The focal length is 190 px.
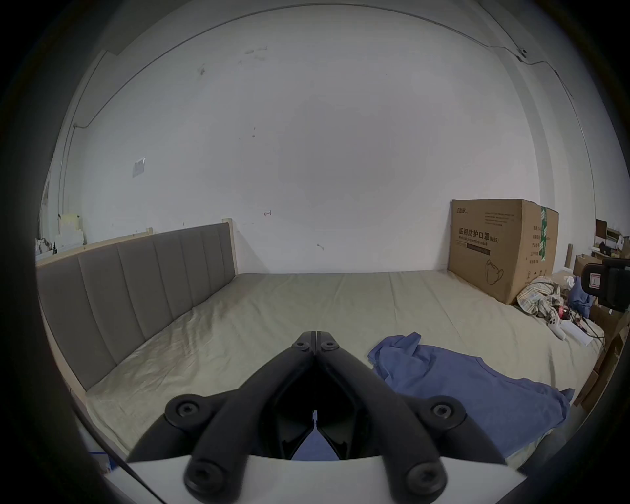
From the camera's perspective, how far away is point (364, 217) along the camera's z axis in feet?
3.60

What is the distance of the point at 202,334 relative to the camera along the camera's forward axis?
515 millimetres

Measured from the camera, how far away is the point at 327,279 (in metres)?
1.04

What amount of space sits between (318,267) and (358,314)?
560mm

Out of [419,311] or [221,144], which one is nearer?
[419,311]

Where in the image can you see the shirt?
(460, 382)

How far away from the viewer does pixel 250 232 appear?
1.17 m

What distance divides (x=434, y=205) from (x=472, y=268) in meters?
0.47

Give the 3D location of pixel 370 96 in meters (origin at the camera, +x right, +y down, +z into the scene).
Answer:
(0.359, -1.024, 0.908)

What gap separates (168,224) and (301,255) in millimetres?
1125

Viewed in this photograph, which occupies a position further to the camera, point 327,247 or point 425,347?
point 327,247

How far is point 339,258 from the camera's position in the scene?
1.16 meters

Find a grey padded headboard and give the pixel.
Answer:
[136, 290]

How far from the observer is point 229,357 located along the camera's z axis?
0.43 m

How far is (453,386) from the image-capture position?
0.27 meters

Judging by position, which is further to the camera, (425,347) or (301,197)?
(301,197)

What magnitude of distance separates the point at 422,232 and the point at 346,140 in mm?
754

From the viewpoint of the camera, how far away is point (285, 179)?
42.48 inches

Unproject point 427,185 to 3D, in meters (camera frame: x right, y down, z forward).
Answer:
(0.725, -0.432, 1.016)
